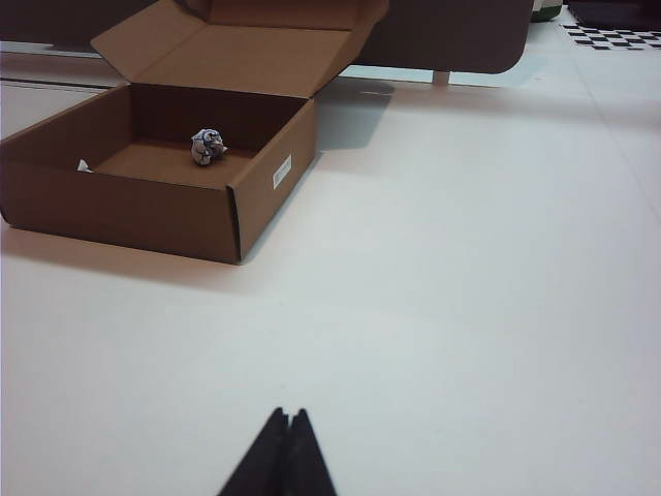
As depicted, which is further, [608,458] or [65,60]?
[65,60]

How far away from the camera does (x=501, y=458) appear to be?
22.3cm

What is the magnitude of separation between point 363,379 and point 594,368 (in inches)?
5.14

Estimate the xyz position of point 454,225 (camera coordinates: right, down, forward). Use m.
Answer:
(0.097, -0.017, 0.382)

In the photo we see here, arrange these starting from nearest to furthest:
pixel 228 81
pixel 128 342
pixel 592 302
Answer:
1. pixel 128 342
2. pixel 592 302
3. pixel 228 81

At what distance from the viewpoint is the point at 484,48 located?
62.7 cm

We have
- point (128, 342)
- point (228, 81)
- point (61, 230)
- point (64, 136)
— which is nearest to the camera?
point (128, 342)

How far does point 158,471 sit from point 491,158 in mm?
406

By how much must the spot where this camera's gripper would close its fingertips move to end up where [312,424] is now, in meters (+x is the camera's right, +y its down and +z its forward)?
(-0.003, 0.052, 0.140)

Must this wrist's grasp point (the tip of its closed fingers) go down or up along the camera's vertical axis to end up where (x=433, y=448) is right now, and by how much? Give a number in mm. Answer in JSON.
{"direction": "down", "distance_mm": 60}

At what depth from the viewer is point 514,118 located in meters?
0.569

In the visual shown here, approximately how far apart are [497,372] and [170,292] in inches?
8.33

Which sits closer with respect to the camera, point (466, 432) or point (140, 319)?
point (466, 432)

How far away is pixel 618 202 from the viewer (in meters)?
0.413

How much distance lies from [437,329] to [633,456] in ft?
0.375

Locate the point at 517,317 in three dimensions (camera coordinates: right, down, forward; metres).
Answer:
(0.115, 0.045, 0.297)

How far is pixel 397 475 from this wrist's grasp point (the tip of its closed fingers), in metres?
0.143

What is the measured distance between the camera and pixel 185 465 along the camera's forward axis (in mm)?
220

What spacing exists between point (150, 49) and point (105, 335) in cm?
38.0

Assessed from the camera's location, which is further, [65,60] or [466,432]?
[65,60]

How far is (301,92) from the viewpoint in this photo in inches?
18.17

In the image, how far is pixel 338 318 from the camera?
297mm

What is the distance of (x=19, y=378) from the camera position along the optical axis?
259mm

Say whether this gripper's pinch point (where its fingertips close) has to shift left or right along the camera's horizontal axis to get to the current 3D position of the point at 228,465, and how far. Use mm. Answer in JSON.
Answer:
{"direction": "left", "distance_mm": 41}

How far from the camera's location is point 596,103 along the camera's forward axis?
0.609 meters

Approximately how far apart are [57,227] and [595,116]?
58.9cm

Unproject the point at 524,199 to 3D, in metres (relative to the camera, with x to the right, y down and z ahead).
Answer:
(0.165, -0.041, 0.415)
